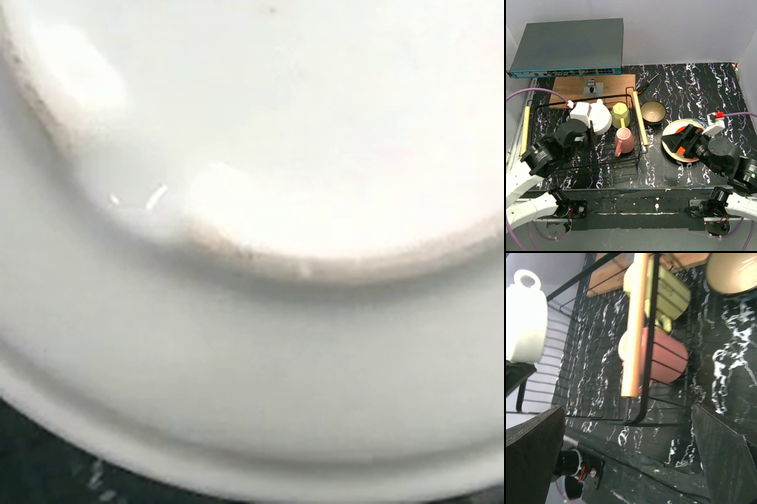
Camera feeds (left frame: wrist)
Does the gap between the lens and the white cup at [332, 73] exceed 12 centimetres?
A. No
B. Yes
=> A
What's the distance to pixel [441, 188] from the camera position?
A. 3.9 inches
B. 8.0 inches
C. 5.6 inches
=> A
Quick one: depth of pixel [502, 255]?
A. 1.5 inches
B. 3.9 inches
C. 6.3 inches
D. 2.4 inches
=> B
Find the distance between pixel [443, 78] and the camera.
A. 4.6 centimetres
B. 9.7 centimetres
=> B
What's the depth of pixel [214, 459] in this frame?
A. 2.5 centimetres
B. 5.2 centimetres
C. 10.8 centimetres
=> C
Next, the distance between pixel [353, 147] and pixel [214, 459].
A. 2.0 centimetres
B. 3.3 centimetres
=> B
